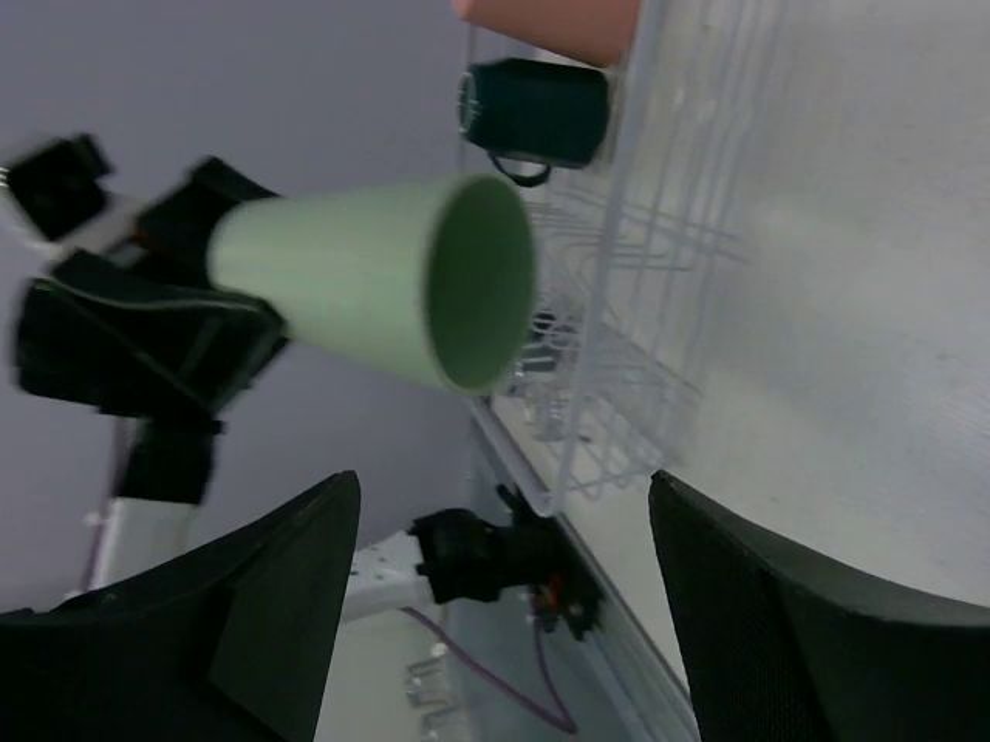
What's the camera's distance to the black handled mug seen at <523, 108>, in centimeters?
47.1
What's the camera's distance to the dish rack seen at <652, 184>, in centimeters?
48.2
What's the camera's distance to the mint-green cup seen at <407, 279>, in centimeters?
20.4
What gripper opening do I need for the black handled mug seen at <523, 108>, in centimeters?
12.0
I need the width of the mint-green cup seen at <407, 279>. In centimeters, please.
7.0
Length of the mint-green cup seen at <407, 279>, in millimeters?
106
